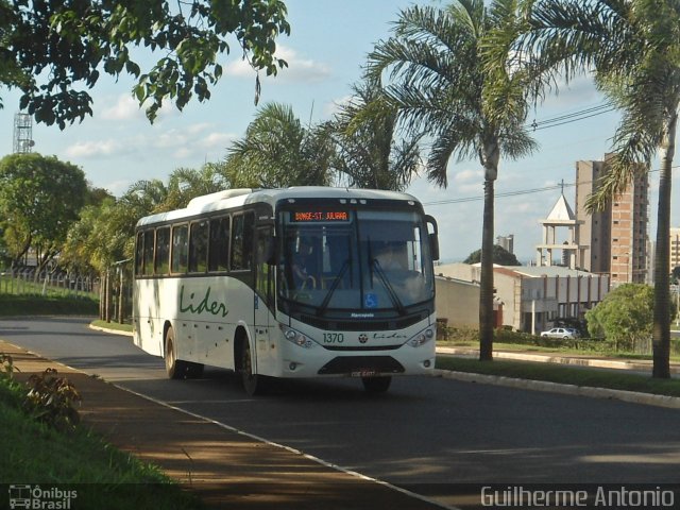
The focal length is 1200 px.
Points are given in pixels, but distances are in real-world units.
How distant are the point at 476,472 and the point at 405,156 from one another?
60.1 ft

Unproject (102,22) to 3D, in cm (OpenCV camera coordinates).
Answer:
(-259, -253, 1306)

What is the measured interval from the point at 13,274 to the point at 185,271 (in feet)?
189

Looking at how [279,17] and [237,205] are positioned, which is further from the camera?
[237,205]

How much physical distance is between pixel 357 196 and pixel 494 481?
8.95m

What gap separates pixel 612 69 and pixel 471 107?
5.41 meters

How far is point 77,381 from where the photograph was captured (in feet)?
68.4

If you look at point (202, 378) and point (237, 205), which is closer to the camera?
point (237, 205)

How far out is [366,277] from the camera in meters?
18.0

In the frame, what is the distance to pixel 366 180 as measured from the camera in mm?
32781

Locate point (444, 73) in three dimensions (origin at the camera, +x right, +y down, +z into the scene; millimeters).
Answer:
(2253, -3900, 25812)

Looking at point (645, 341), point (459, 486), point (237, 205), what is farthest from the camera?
point (645, 341)

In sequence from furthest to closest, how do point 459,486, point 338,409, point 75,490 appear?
point 338,409 > point 459,486 > point 75,490

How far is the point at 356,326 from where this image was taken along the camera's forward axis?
17703mm

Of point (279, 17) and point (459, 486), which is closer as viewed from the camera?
point (459, 486)

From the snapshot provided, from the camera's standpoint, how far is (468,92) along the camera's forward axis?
1008 inches

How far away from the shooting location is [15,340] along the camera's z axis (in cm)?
3991

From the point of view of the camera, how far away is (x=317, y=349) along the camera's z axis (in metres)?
17.6

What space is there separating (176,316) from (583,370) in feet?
26.0

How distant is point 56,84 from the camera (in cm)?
1369

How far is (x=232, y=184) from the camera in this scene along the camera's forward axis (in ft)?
134

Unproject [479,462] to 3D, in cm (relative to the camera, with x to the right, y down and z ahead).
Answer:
(133, 197, 1138)

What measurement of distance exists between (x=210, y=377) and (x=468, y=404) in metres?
8.07
